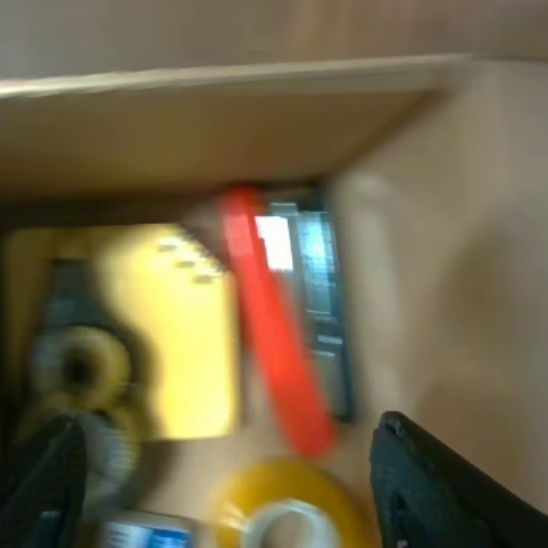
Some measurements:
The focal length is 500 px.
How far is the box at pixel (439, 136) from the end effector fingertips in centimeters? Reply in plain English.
I estimate 9.6 cm.
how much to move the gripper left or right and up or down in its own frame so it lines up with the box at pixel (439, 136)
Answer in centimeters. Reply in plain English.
Shift 5.6 cm right and 5.0 cm up.
